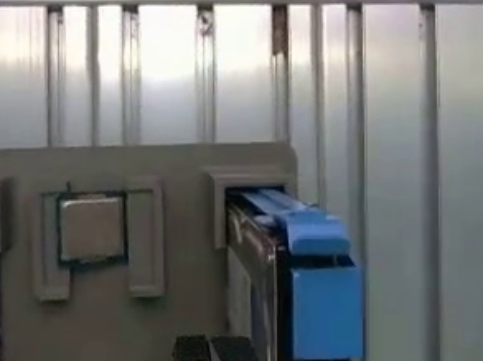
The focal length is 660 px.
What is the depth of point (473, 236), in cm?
35.1
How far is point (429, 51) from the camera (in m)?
0.357
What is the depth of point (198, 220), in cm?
33.6
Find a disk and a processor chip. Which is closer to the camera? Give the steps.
Disk: at (302, 281), depth ≈ 18.7 cm
Processor chip: at (91, 228), depth ≈ 32.7 cm
Depths: 18.7 < 32.7
Closer: disk
